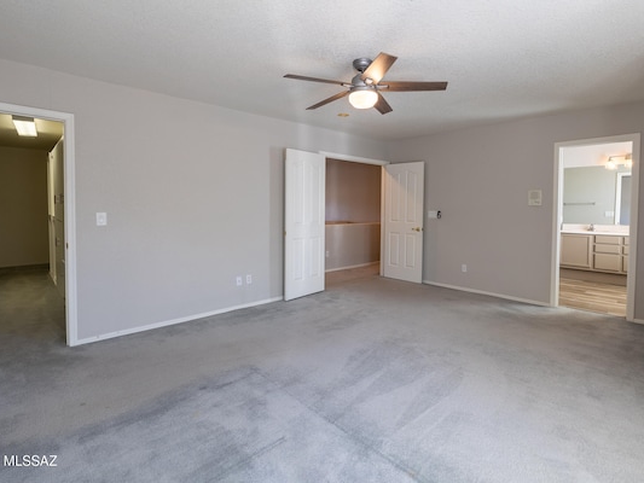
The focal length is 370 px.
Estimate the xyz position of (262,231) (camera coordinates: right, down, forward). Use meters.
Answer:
(-0.77, -0.14, 4.91)

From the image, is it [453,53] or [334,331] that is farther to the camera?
[334,331]

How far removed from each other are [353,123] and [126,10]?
129 inches

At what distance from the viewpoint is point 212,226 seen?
4.43 m

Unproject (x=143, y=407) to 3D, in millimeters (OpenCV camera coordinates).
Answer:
(-1135, 1061, 2426)

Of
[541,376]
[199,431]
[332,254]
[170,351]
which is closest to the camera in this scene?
[199,431]

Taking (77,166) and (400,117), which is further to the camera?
(400,117)

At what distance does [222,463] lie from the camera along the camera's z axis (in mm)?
1872

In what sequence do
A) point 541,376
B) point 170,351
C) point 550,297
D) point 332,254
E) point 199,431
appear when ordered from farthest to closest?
point 332,254, point 550,297, point 170,351, point 541,376, point 199,431

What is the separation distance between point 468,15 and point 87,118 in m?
3.35

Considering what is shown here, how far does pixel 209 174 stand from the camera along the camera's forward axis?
14.3 feet

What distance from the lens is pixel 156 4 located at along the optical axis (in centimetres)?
225

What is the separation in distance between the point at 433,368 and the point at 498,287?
2.89m

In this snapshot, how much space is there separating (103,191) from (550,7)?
388cm

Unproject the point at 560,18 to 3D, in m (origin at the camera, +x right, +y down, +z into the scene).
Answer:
(1.50, -1.41, 2.23)

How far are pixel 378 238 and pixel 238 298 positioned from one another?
179 inches

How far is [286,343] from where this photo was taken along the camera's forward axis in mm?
3486

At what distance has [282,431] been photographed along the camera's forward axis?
2.12 m

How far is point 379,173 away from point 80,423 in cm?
759

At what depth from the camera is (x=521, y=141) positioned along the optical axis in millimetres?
4850

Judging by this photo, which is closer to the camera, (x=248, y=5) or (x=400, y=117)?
(x=248, y=5)

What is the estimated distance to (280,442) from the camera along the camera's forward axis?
79.5 inches
